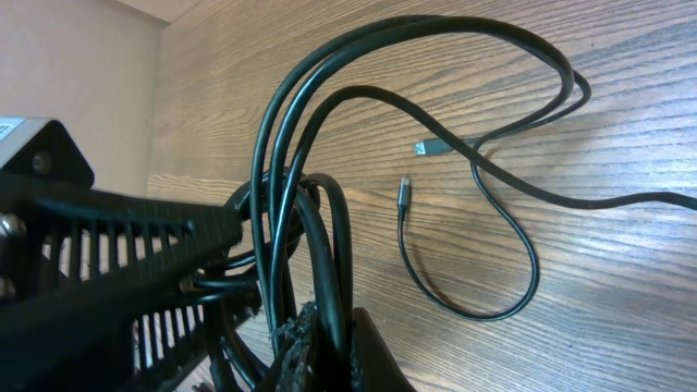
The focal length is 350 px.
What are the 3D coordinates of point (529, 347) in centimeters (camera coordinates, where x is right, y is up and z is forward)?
(14.1, -11.7, 26.8)

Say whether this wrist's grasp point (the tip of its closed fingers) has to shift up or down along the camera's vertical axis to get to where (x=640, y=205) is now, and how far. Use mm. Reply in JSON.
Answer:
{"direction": "up", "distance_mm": 28}

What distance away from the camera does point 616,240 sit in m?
0.235

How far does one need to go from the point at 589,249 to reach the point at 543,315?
0.059 m

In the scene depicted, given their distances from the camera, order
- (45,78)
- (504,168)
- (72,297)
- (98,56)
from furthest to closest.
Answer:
(98,56), (45,78), (504,168), (72,297)

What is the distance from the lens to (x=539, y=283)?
266mm

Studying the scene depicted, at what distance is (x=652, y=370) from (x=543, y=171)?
14.3cm

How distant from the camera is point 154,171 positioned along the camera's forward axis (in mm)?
882

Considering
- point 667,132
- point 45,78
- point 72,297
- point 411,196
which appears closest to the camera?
point 72,297

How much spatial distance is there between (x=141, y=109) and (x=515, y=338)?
96.6 centimetres

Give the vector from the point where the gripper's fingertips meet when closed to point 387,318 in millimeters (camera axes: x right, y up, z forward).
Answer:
(43, -92, 267)

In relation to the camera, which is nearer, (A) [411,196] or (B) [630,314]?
(B) [630,314]

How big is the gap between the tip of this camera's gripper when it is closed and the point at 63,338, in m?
0.070

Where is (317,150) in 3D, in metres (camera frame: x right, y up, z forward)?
(-0.036, 0.056, 0.452)

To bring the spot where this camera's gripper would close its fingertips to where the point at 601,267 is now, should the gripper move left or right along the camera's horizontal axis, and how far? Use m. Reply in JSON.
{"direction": "right", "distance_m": 0.176}

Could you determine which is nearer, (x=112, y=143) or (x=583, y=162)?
(x=583, y=162)

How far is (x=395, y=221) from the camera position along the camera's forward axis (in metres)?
0.361

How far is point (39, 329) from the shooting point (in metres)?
0.081

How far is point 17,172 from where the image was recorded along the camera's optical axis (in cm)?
14.2

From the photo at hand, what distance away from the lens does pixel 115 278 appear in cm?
9.5

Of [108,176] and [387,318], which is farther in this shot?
[108,176]

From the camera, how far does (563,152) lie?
10.24 inches

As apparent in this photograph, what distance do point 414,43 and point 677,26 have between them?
0.202m

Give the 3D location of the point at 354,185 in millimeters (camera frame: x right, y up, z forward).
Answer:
(10, 10, 404)

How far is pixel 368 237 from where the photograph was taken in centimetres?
38.4

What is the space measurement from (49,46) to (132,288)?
0.953 m

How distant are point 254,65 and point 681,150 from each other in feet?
1.763
